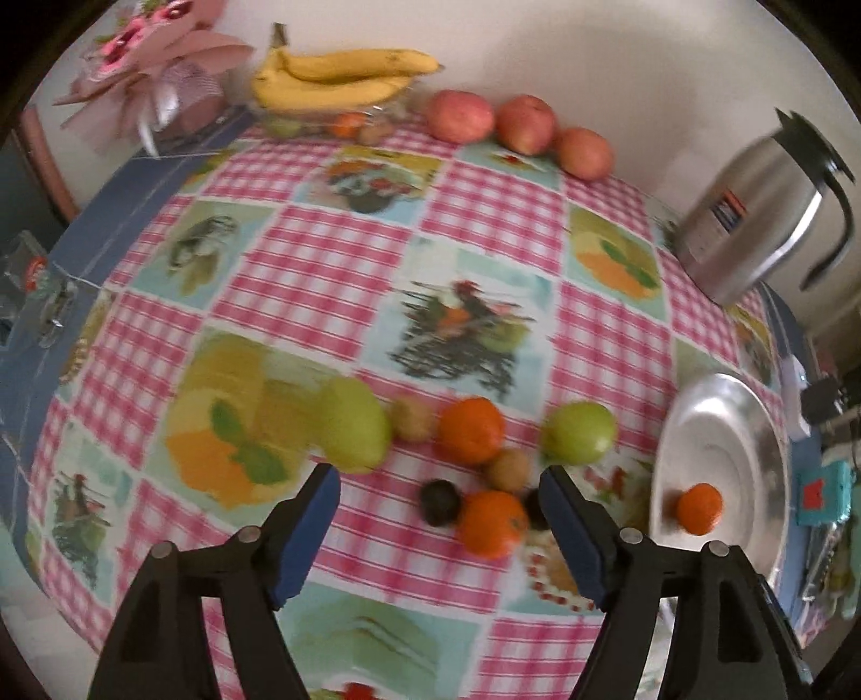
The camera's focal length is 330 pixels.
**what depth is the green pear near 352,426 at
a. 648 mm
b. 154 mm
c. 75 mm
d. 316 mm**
b

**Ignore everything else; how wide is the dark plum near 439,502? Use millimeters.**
23 mm

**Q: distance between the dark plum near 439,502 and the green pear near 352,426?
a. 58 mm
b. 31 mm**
a

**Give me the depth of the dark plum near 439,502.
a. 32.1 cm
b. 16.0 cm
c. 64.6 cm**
b

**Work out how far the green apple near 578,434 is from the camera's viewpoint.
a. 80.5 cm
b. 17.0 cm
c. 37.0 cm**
b

